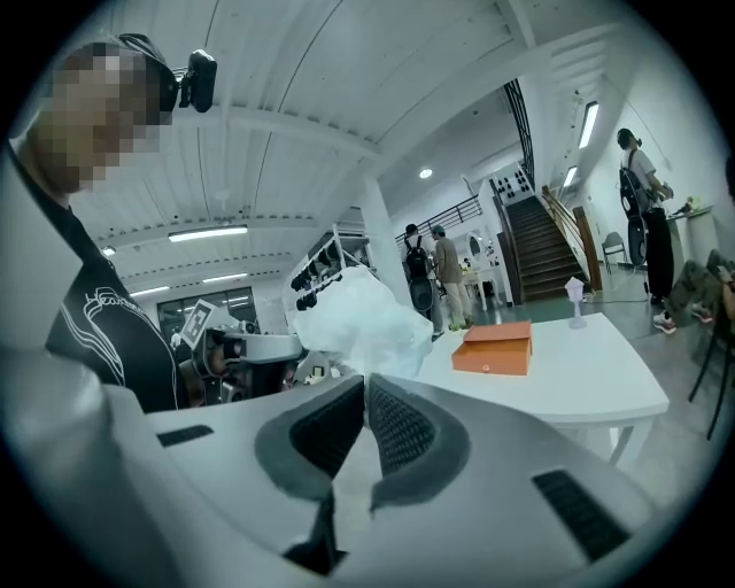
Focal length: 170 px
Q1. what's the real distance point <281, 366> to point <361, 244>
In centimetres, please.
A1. 226.9

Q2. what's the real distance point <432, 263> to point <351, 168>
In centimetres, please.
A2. 177.1

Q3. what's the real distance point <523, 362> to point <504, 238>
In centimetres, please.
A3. 302.0

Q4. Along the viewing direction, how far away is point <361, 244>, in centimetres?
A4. 233.9

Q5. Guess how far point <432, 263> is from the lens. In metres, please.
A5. 2.357

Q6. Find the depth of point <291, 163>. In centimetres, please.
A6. 172.6

